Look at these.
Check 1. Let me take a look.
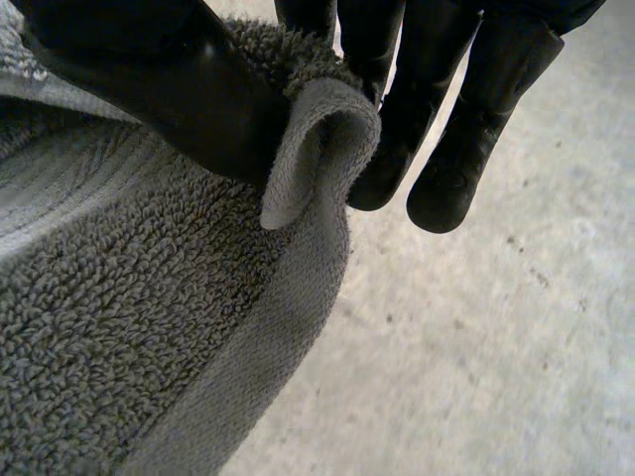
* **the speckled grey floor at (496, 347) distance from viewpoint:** 59 centimetres
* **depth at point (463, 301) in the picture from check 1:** 62 centimetres
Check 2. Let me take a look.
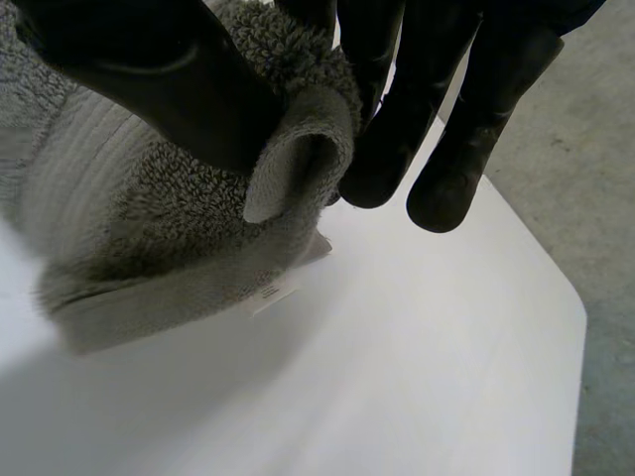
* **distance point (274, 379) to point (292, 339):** 3 centimetres
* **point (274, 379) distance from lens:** 23 centimetres
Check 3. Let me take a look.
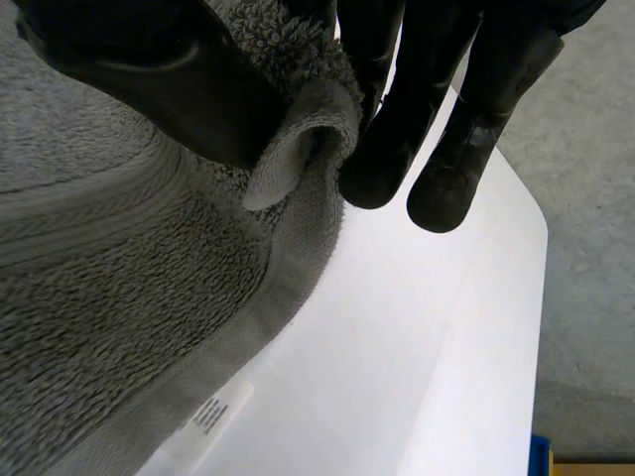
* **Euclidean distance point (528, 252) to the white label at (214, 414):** 47 centimetres
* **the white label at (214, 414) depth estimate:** 17 centimetres
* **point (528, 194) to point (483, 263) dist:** 28 centimetres
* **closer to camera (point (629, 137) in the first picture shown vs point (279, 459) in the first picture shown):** Point (279, 459) in the first picture shown
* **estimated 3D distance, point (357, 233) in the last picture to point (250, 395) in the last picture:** 14 centimetres
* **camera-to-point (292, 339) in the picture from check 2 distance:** 25 centimetres
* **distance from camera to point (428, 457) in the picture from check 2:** 27 centimetres
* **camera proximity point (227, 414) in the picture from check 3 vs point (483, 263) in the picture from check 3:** Point (227, 414) in the picture from check 3
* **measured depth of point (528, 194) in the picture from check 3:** 61 centimetres
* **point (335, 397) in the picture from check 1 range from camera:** 54 centimetres
